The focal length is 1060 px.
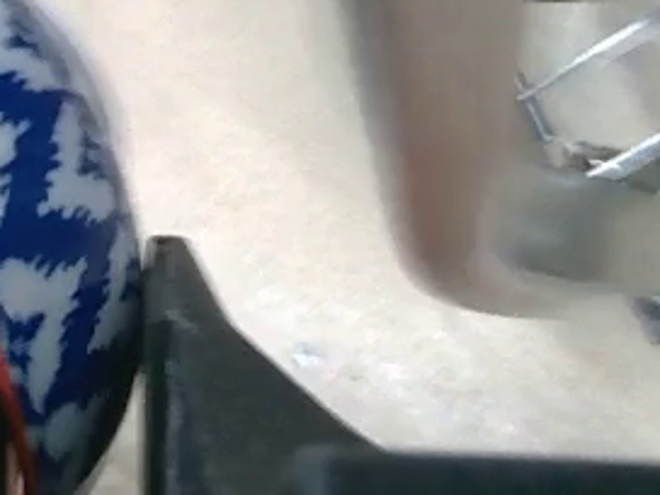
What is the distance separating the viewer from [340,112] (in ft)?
0.944

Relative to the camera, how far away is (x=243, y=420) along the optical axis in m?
0.086

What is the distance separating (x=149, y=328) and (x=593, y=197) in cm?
8.2

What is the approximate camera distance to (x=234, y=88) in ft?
1.007

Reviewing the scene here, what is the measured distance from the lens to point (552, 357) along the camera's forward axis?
0.256 metres

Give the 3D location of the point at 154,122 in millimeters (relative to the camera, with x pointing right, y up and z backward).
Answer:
(-55, 39, -324)

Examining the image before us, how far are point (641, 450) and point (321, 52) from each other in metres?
0.124

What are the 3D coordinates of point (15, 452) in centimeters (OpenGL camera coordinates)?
(-3.1, -2.0, -10.1)

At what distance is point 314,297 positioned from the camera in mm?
291

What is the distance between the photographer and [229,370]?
0.320ft

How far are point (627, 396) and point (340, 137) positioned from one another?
0.094m

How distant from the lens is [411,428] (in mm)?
274

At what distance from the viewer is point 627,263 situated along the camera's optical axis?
167 mm

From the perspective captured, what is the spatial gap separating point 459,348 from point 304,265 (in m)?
0.048

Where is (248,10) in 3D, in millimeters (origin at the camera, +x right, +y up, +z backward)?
(-24, 69, -305)

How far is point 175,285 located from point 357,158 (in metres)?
0.166

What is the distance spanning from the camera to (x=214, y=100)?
311mm
